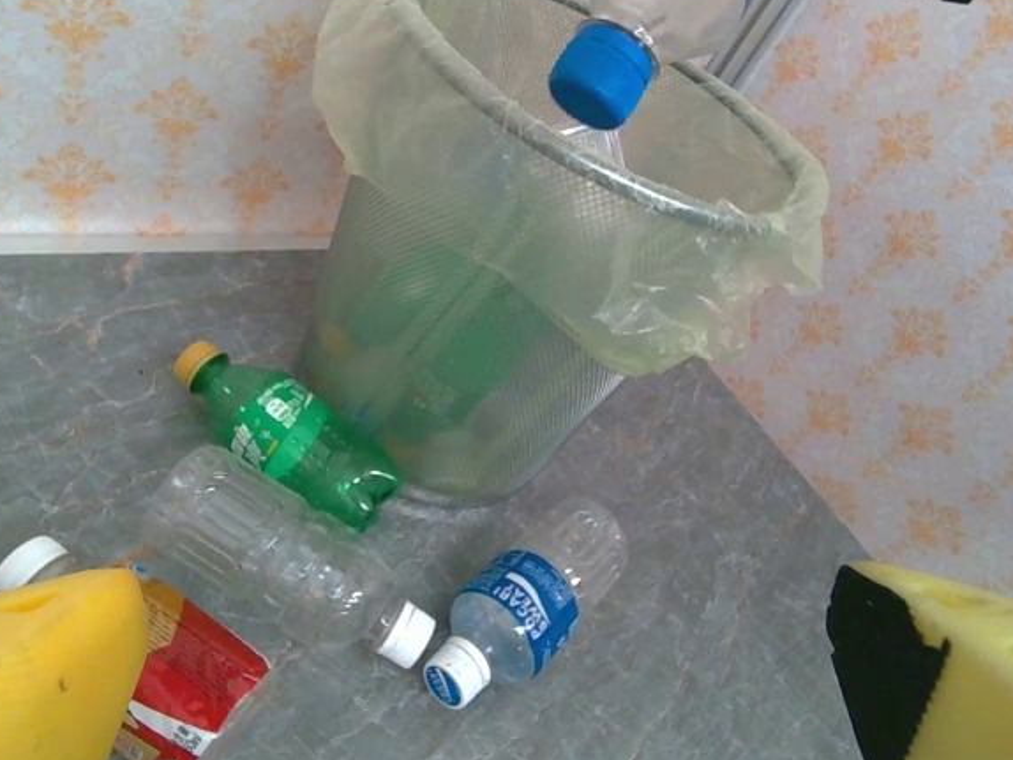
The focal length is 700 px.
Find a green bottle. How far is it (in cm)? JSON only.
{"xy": [279, 427], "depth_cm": 41.2}
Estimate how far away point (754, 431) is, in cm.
72.0
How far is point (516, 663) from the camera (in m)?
0.379
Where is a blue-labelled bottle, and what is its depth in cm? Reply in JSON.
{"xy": [519, 612], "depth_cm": 38.1}
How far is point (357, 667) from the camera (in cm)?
38.7
